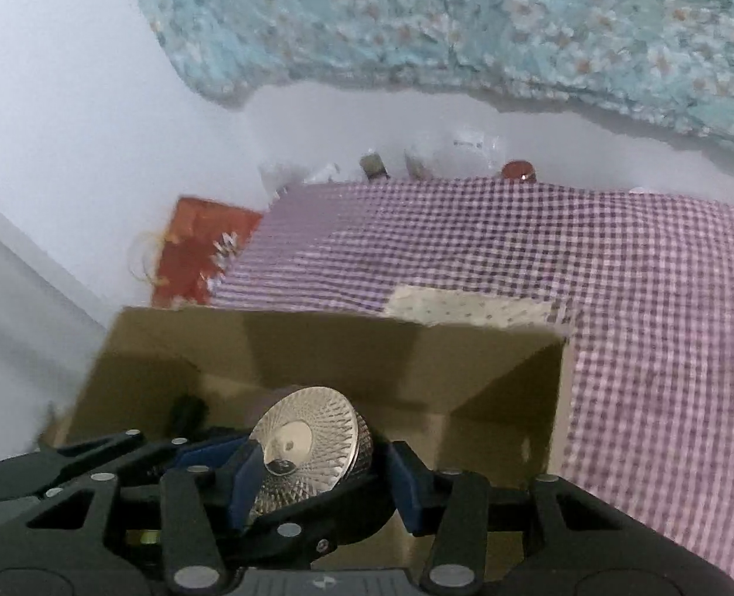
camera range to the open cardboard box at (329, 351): 23.1 cm
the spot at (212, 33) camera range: 78.2 cm
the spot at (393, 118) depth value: 86.8 cm
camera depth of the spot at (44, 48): 54.6 cm
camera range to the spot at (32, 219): 60.1 cm
